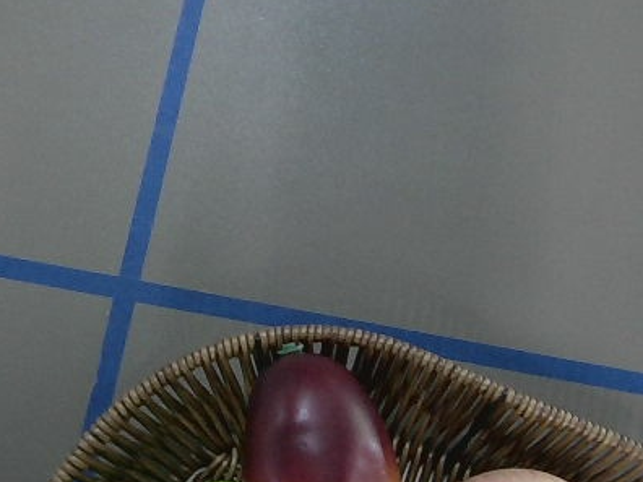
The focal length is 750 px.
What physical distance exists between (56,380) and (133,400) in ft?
0.195

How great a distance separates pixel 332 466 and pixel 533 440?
9.9 cm

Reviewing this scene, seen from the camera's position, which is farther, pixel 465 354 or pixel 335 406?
pixel 465 354

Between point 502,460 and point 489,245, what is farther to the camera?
point 489,245

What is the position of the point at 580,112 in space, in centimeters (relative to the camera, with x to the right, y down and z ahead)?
(12.8, -6.4, 38.2)

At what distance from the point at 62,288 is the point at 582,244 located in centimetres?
24.7

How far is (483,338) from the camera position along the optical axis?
355 millimetres

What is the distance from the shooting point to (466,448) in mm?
328

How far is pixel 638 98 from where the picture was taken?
38.7 centimetres

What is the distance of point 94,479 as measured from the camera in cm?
29.4

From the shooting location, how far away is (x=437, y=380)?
0.312 m

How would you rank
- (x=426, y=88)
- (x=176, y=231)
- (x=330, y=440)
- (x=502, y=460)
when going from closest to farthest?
(x=330, y=440) → (x=502, y=460) → (x=176, y=231) → (x=426, y=88)

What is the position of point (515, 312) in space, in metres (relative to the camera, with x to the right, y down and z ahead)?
(0.091, 0.034, 0.359)

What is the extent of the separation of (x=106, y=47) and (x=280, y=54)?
0.085m

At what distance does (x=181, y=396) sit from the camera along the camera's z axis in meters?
0.304

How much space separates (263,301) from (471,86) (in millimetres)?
149

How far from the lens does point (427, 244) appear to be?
361mm

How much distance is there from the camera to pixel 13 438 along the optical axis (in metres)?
0.324

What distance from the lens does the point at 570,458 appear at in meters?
0.317

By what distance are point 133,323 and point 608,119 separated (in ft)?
0.829

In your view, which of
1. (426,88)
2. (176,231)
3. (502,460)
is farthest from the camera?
(426,88)

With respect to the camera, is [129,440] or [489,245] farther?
[489,245]

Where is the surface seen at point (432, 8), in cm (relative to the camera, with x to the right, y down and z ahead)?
(5.6, -11.7, 38.5)
